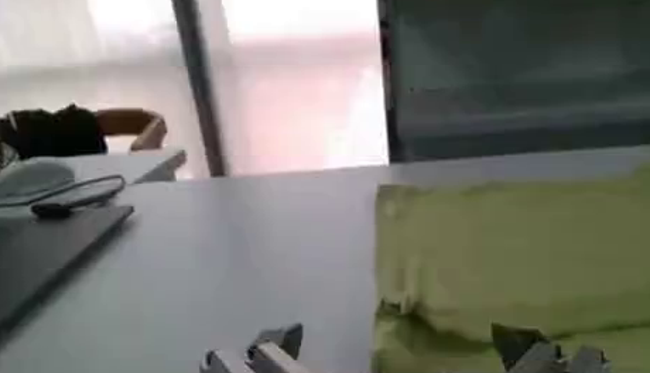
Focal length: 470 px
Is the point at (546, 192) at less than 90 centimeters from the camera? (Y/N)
Y

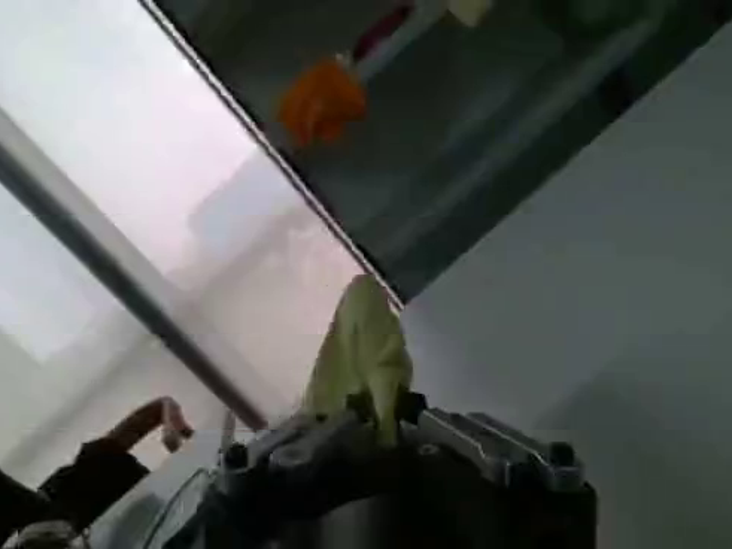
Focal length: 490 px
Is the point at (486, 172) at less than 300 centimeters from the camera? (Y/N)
Y

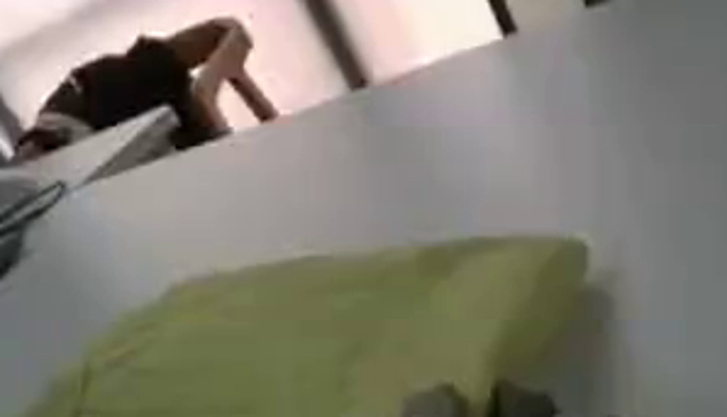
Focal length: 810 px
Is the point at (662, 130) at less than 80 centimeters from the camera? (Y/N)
Y

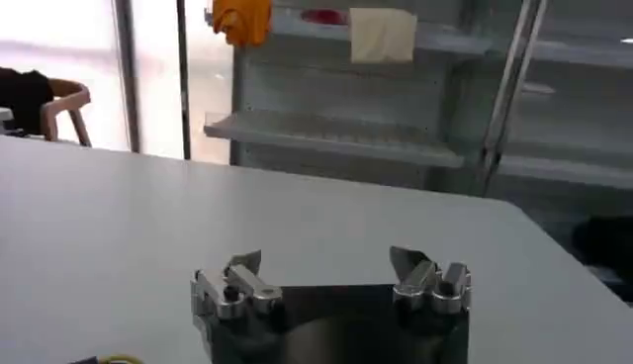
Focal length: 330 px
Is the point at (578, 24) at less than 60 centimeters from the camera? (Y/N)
N

